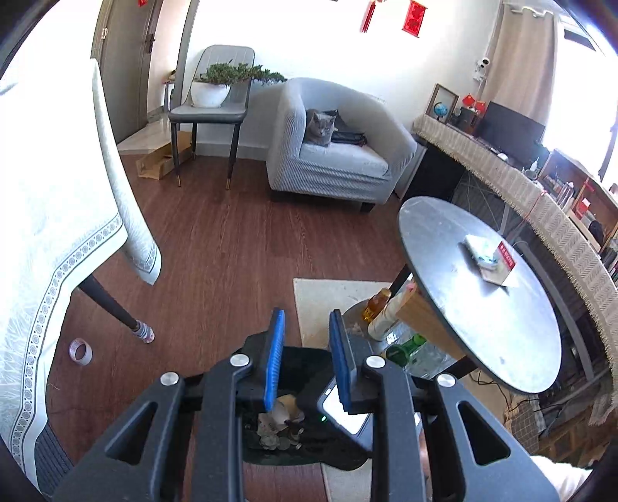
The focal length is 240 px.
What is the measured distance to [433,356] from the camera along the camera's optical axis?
427mm

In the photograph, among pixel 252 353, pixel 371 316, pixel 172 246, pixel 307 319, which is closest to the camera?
pixel 252 353

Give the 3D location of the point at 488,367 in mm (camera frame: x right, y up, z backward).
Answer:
(215, -132, -195)

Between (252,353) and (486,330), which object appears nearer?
(252,353)

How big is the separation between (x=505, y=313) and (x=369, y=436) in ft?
0.957

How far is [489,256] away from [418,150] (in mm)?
1465

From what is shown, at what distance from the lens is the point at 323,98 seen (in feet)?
4.137

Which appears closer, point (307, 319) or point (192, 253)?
point (307, 319)

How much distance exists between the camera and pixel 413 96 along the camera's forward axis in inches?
53.65

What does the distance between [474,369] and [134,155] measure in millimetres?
2146

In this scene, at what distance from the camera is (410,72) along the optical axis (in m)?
1.213

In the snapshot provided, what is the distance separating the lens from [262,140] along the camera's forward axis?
1503mm

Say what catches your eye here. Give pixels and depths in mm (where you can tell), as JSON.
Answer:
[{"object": "tissue pack", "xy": [489, 259], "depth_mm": 330}, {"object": "bin", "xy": [294, 433]}, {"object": "tablecloth-covered table", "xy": [50, 232]}, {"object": "cat", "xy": [319, 128], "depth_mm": 944}, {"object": "round grey side table", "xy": [479, 286], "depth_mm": 303}]

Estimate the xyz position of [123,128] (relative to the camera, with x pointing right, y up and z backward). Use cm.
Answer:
(-172.8, 120.3, -148.1)

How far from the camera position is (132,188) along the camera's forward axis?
1.079m

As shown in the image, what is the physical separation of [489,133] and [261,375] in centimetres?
210.0

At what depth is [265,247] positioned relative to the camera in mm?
1002

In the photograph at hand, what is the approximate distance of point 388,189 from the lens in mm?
1238
